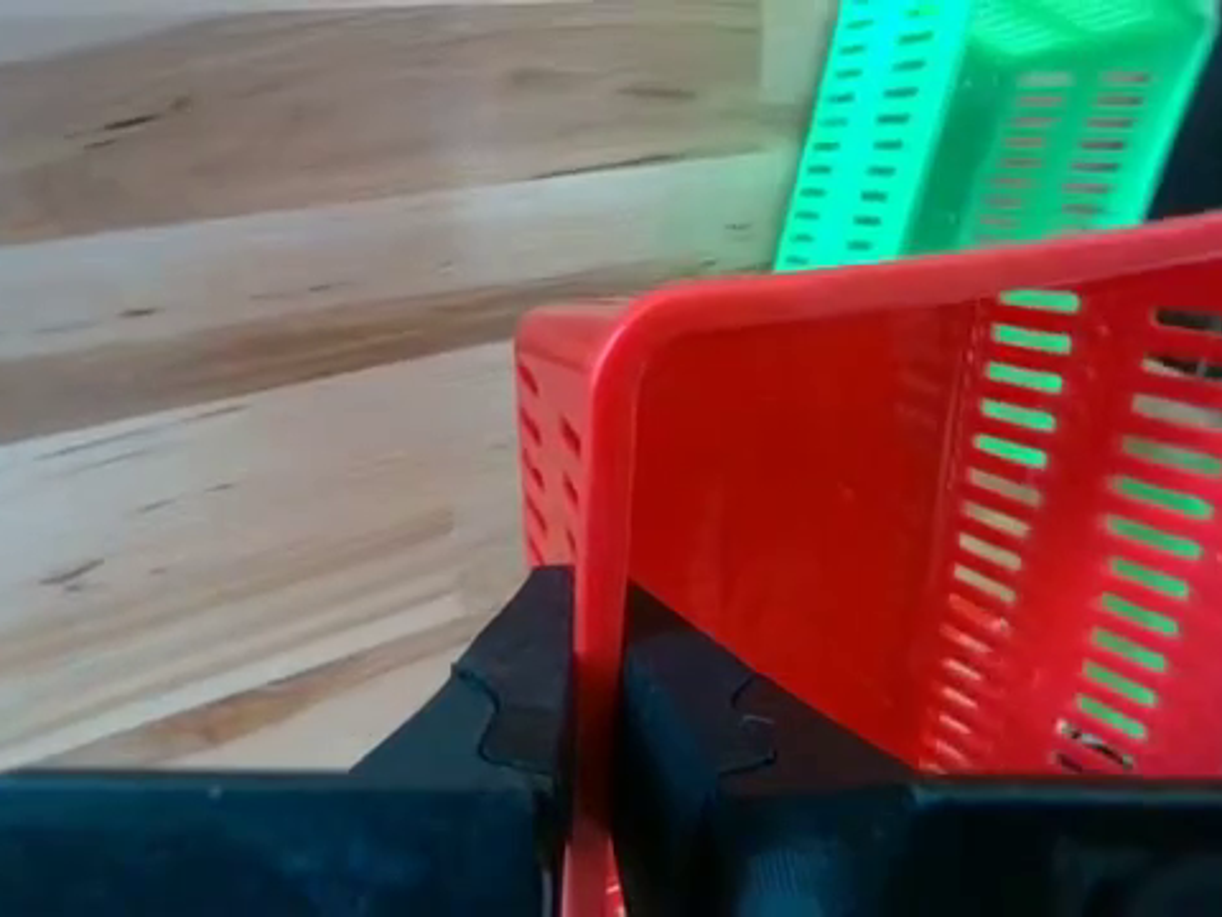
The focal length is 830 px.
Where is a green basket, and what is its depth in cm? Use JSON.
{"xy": [1001, 103], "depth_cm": 30.2}
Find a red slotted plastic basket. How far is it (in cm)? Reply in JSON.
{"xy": [950, 467], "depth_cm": 16.4}
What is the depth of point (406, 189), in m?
0.219
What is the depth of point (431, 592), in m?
0.265
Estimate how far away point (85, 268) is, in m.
0.190
